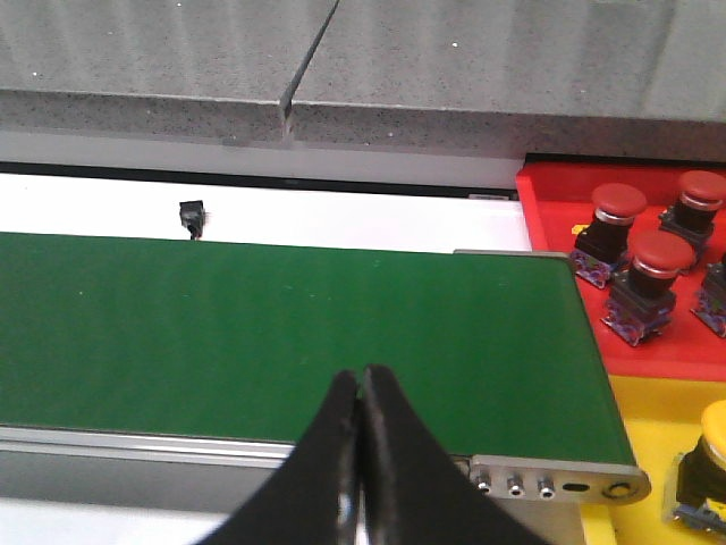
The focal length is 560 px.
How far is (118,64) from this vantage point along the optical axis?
55.5cm

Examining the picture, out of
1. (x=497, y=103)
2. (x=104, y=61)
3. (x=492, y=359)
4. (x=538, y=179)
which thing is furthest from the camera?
(x=104, y=61)

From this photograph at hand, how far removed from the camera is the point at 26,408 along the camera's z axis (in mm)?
280

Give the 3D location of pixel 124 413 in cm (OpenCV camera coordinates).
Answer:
(-11.6, 7.6, 27.8)

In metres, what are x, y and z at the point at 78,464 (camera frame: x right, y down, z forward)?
(-0.141, 0.103, 0.283)

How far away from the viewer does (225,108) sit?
499 millimetres

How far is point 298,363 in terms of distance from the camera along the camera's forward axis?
0.989ft

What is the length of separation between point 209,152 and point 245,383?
305mm

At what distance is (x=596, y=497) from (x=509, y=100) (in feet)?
1.110

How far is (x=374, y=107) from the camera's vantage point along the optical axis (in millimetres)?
486

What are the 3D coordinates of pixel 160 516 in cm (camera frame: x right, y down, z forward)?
(-10.8, 14.0, 30.7)

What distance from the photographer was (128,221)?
518 mm

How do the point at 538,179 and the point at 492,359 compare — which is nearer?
the point at 492,359

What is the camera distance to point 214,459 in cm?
27.0

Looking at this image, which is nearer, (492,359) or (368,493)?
(368,493)

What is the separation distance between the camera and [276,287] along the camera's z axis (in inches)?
13.68

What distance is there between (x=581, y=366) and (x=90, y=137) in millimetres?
475

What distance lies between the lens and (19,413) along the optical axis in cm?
27.8

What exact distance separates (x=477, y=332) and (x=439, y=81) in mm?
290

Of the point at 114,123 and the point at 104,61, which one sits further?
the point at 104,61

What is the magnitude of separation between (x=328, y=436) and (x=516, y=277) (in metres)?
0.289

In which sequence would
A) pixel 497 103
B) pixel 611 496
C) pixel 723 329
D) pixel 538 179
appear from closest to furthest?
pixel 611 496, pixel 723 329, pixel 497 103, pixel 538 179

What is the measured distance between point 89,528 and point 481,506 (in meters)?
0.305
